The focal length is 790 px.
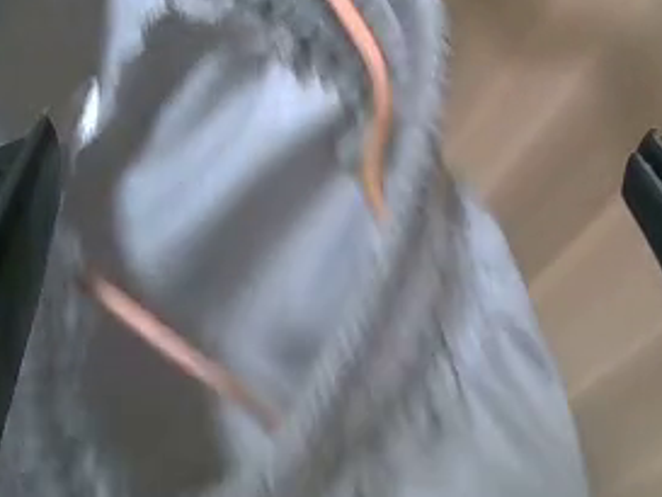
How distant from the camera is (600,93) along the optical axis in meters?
0.658

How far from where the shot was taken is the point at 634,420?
79.5 centimetres

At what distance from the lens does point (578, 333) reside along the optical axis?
0.792m

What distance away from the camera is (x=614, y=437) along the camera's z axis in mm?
820

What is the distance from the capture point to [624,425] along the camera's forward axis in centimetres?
80.6

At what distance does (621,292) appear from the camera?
74.2cm

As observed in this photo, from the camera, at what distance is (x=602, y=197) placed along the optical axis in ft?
2.340

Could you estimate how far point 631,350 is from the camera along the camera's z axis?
75.9 centimetres

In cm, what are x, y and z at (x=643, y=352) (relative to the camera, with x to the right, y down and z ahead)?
(28.8, 9.5, 75.1)

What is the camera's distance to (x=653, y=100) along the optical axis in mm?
640
